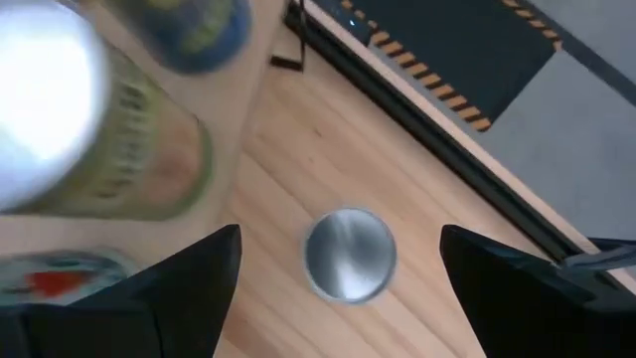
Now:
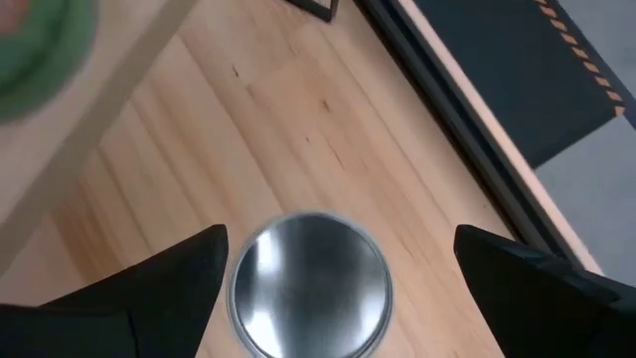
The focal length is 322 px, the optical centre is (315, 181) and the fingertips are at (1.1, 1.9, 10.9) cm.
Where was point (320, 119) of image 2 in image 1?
[319, 144]
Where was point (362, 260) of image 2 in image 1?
[375, 237]
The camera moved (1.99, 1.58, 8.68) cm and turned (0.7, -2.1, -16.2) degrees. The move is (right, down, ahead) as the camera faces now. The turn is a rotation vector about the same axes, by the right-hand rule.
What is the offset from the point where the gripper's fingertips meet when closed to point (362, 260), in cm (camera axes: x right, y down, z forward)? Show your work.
In image 1: (375, 237)
Lens distortion: small
Corrected for the turn = (375, 237) rotated by (-0.7, 2.1, 16.2) degrees = (369, 258)
Shift in x = 369 - 362 = 7 px, too small to triangulate
Depth ≈ 13.7 cm
Right of the camera = (x - centre x) × depth / focal length = (362 - 315) × 13.7 / 322 = 2.0 cm
Down from the camera = (y - centre y) × depth / focal length = (260 - 181) × 13.7 / 322 = 3.4 cm
From the fingertips = (right, down, depth) - fingertips = (2.0, 3.4, 13.7) - (1.1, 1.9, 10.9) = (0.9, 1.5, 2.8) cm
Between the fingers? no
